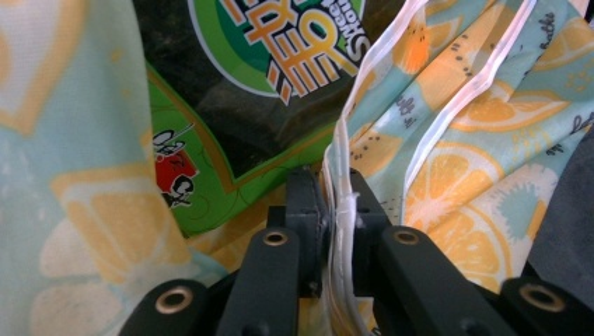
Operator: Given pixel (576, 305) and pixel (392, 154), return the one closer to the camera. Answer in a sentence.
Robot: Of pixel (576, 305) and pixel (392, 154), the lower depth value goes to pixel (576, 305).
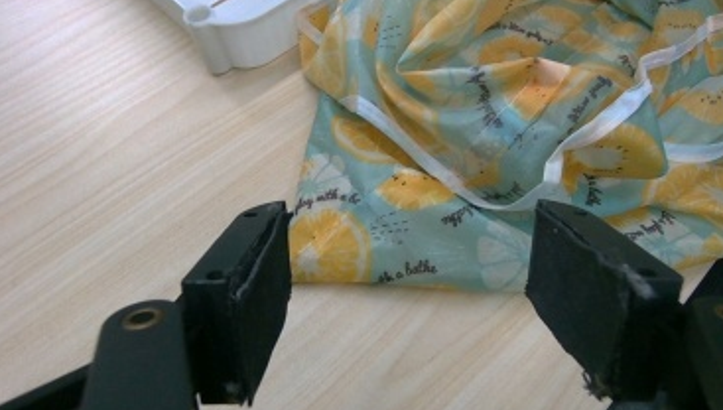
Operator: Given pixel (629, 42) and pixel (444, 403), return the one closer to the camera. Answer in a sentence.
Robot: Of pixel (629, 42) and pixel (444, 403), the lower depth value goes to pixel (444, 403).
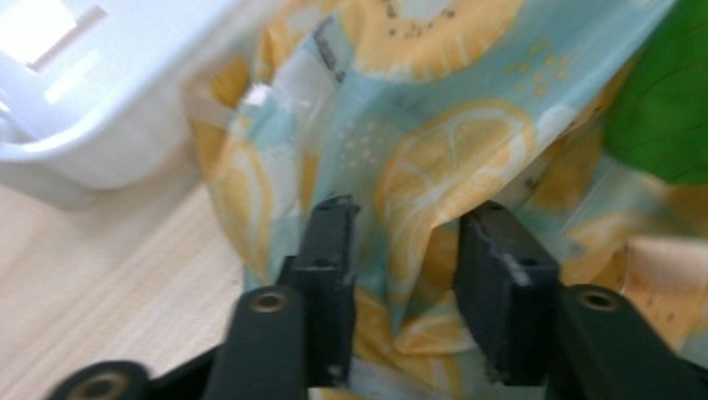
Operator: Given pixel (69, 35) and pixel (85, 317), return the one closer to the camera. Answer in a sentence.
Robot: Of pixel (69, 35) and pixel (85, 317), the lower depth value goes to pixel (85, 317).
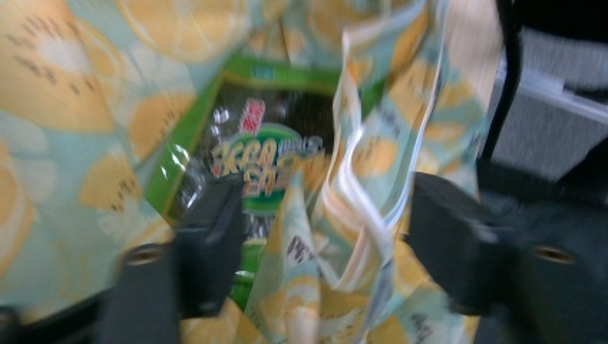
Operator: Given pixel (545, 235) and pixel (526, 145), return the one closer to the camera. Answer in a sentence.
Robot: Of pixel (545, 235) and pixel (526, 145), the lower depth value goes to pixel (545, 235).
